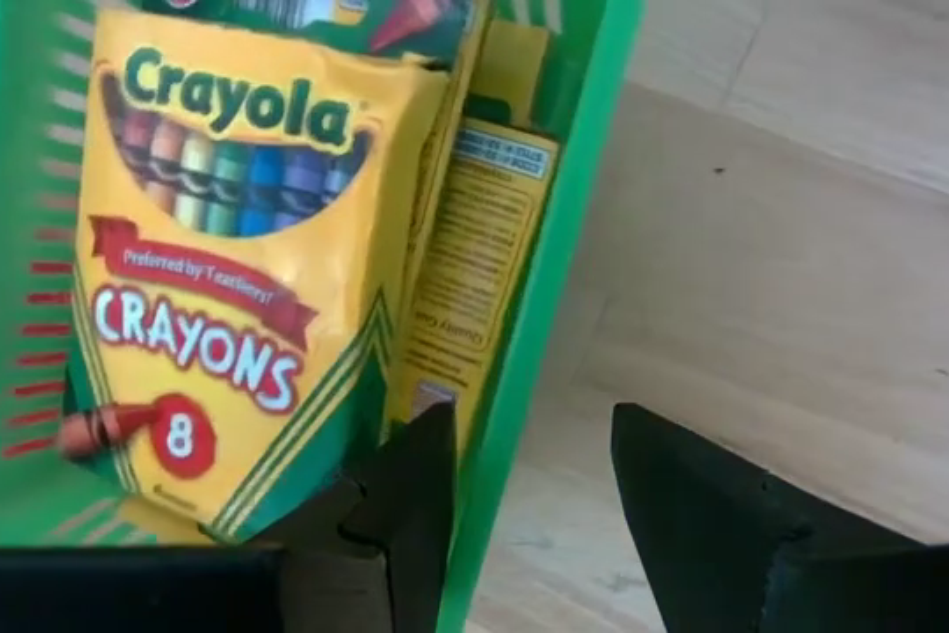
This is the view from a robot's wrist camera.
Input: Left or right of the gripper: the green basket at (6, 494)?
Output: Left.
